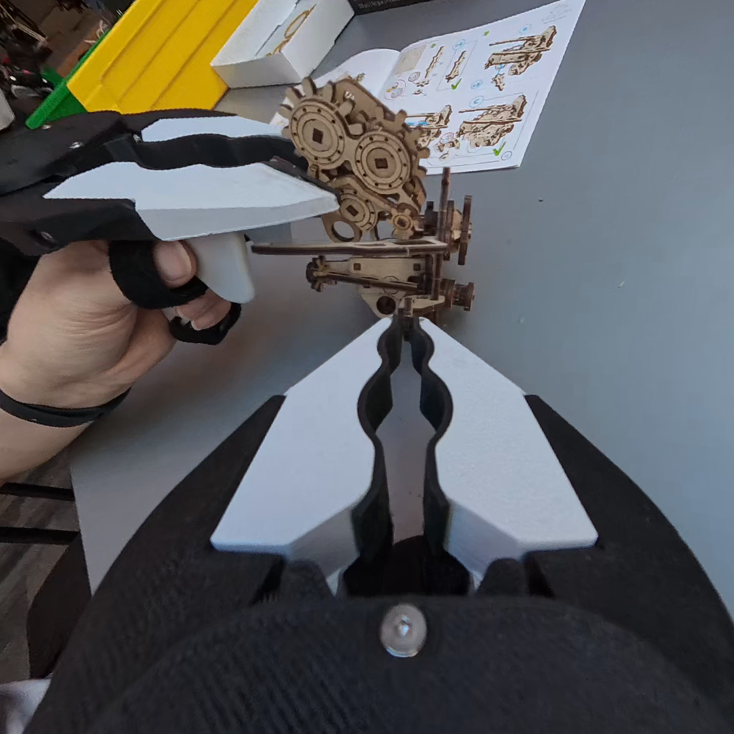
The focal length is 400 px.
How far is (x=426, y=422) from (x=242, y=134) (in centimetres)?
14.1

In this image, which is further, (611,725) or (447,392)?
(447,392)

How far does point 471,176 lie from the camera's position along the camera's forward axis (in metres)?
0.23

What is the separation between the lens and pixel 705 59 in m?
0.17

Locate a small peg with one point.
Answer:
(407, 313)

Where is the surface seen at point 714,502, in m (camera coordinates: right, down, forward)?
(0.109, 0.042, 0.114)

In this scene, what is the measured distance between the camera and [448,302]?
15.5 cm

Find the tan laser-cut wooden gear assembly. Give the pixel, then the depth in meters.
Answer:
(372, 165), 0.130 meters

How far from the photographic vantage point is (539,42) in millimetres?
238

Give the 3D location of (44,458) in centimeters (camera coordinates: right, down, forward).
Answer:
(-23.0, 6.6, 32.3)

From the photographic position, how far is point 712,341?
128 millimetres

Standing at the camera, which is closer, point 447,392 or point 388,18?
point 447,392

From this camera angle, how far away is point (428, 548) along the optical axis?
0.15 m

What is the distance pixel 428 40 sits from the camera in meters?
0.31

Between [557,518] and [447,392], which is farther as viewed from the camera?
[447,392]

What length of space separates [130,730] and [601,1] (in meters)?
0.36

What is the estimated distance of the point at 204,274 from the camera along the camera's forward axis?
0.584 feet

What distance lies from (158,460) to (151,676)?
26.8 cm
